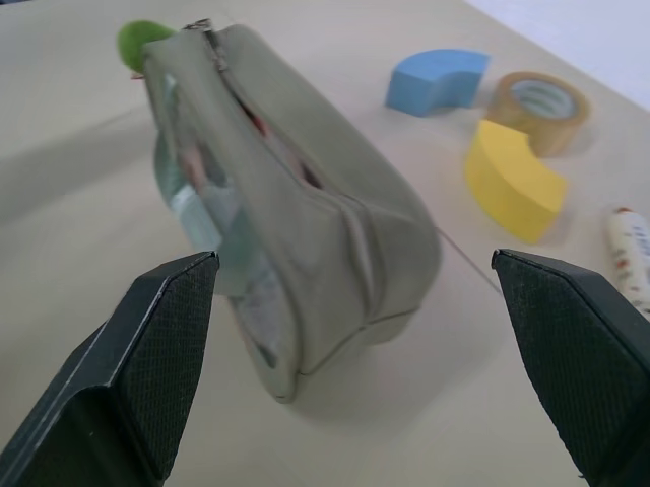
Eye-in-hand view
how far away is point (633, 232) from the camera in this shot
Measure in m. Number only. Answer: 0.354
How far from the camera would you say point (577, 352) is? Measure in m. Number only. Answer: 0.069
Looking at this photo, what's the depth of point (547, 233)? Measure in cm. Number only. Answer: 37.8
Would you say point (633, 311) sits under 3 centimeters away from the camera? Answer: No.
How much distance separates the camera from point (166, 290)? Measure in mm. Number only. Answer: 72
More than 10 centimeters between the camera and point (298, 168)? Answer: Yes.
